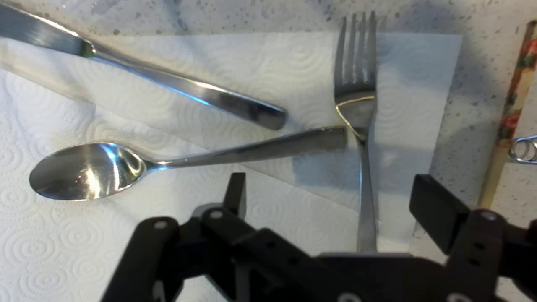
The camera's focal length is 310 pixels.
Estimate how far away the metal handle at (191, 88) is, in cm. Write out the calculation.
Physical size ~ 12.1 cm
Opposite edges: (94, 55), (285, 121)
Size in the image = sqrt((285 - 94)**2 + (121 - 55)**2) = 202 px
Distance from the camera = focal length * physical size / size in the image = 310 * 12.1 / 202 = 18.6 cm
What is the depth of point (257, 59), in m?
0.185
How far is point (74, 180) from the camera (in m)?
0.193
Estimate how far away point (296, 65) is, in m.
0.187
